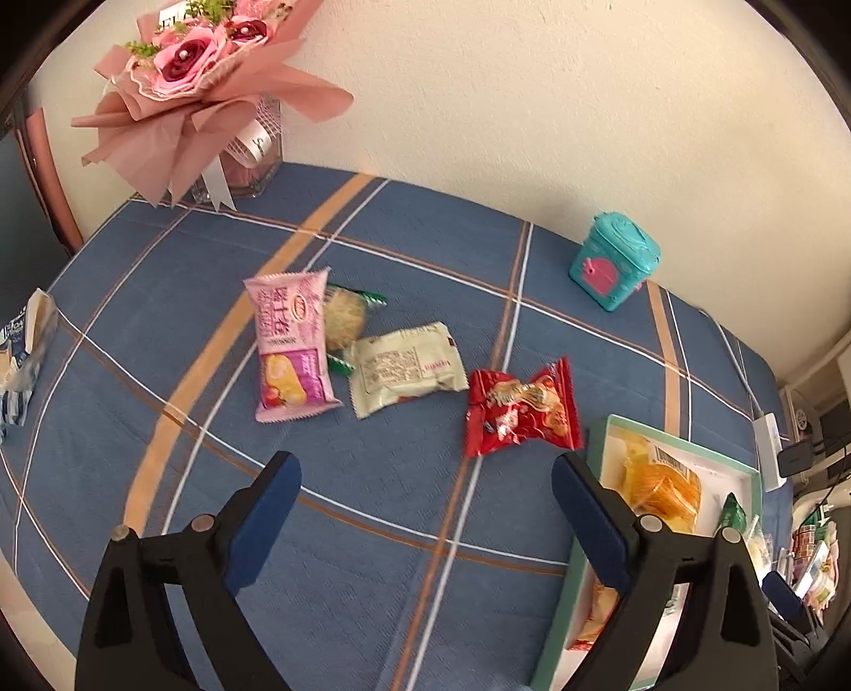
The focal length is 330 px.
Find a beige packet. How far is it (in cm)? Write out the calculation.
Position in the image: (406, 368)
Endpoints: (349, 382), (458, 352)
Size in pixels = sqrt((458 - 349)**2 + (382 - 352)**2) = 113 px
Physical size ~ 8.6 cm
Depth = focal length * physical size / size in pixels = 330 * 8.6 / 113 = 25.1 cm
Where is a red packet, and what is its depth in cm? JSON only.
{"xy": [522, 415], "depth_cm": 21.1}
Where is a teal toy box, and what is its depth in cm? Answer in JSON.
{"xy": [615, 269], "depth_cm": 28.7}
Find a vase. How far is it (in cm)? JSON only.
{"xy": [266, 168], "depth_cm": 34.9}
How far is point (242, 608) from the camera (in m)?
0.147
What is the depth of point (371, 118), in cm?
32.1
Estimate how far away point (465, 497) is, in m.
0.212
